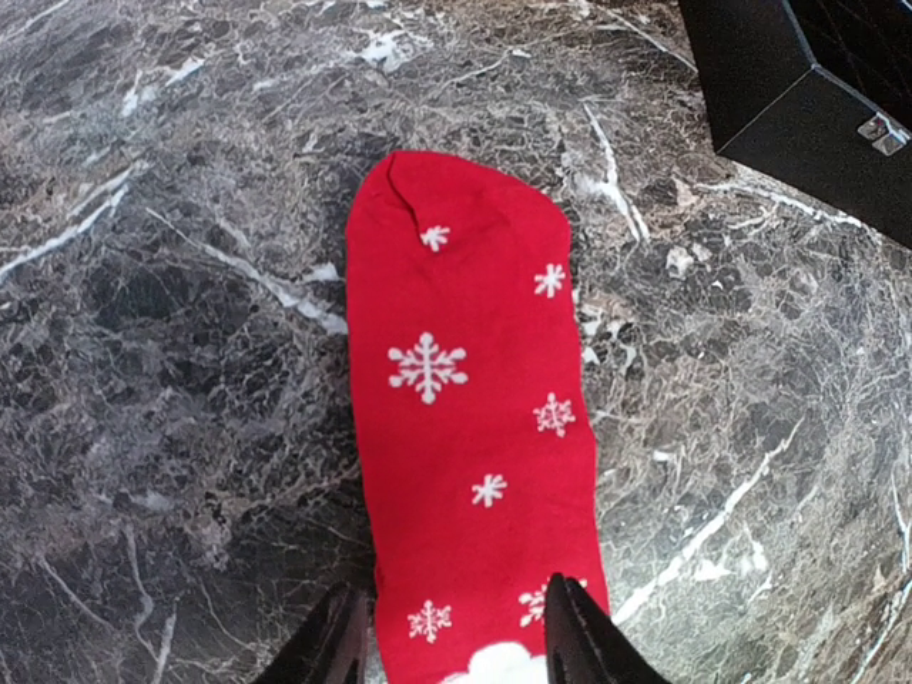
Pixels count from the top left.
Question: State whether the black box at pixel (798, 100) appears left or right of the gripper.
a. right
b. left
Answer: a.

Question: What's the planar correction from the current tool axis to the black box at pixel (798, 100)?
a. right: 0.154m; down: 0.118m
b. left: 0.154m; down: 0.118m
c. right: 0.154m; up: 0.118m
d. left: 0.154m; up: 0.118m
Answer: c.

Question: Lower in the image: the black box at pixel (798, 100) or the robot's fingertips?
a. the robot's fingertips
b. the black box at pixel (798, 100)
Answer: a.

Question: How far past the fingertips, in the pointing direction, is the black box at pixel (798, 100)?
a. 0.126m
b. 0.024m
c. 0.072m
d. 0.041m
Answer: a.

